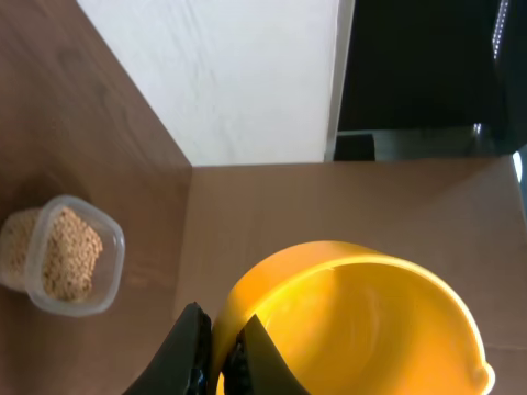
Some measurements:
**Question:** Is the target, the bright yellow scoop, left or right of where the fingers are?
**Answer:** right

